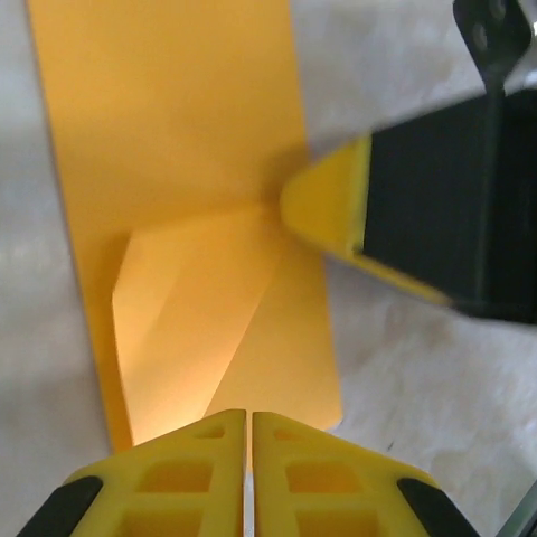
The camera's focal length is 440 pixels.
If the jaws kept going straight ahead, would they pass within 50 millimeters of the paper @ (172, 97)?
no
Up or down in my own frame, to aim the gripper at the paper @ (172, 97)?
up
